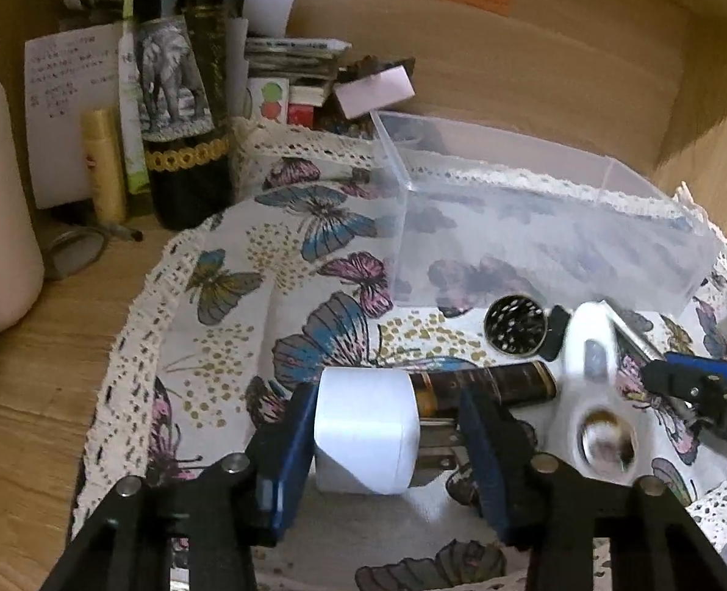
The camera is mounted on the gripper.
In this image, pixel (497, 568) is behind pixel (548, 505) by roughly 4cm.
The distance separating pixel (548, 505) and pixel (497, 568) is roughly 7cm.
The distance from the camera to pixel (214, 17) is 18cm.
